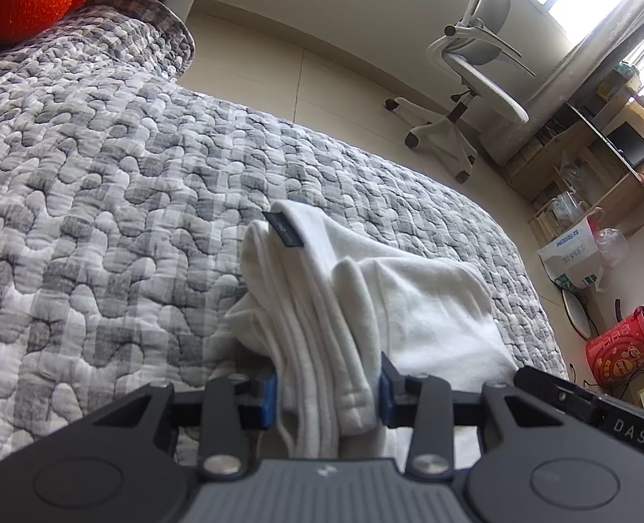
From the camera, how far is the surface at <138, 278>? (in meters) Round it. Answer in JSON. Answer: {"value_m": 0.16}
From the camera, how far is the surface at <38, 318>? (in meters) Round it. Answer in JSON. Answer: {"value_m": 0.12}
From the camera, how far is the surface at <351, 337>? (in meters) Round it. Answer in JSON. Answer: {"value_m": 0.12}
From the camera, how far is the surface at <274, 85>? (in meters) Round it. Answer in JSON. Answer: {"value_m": 1.31}
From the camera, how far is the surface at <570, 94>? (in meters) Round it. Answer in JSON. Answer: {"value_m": 1.61}
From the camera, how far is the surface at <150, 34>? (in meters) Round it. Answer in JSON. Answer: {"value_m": 0.40}
